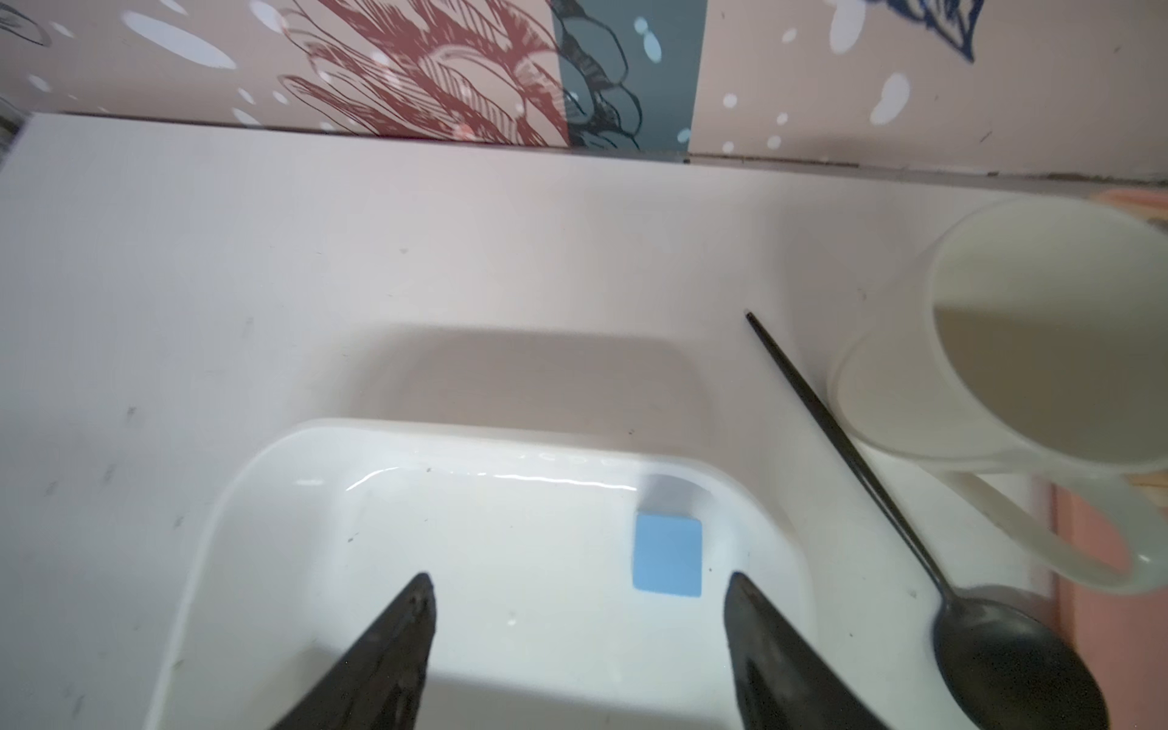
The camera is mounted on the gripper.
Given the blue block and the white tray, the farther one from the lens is the white tray.
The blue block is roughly 0.030m across.
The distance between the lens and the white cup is 0.152m.
